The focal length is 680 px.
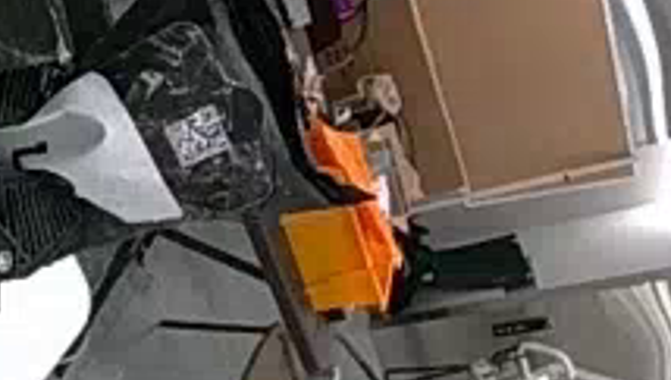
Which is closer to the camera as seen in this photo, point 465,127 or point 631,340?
point 465,127

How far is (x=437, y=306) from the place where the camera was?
498.1 cm

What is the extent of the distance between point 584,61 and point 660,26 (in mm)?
872

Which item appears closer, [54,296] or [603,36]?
[54,296]

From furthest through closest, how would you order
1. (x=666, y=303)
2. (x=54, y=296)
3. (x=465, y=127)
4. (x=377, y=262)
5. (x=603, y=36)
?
(x=666, y=303) → (x=465, y=127) → (x=603, y=36) → (x=377, y=262) → (x=54, y=296)

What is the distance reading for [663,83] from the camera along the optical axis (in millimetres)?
3894

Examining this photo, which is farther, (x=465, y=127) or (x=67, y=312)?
(x=465, y=127)

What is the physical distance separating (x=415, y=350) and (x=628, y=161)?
7.197 ft

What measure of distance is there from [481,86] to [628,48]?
108.8cm

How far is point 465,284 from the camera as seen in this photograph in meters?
5.01

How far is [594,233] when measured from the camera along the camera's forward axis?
493.0 cm

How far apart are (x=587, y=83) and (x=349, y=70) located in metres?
1.14

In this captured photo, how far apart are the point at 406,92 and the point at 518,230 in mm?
2092

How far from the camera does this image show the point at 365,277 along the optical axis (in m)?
1.36

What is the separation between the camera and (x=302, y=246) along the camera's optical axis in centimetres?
137.5

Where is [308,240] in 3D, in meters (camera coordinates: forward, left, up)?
(1.363, 0.055, -0.098)

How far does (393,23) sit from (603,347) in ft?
9.73

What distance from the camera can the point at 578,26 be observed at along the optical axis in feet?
10.36

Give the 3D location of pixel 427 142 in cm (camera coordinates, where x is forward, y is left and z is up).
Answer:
(353.7, -47.2, 24.7)

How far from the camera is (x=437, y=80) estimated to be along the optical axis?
11.050 feet

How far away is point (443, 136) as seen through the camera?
350.7 centimetres

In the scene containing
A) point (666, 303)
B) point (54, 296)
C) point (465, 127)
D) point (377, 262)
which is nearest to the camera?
point (54, 296)

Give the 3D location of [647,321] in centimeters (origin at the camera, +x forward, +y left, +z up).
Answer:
(485.0, -213.7, -89.8)
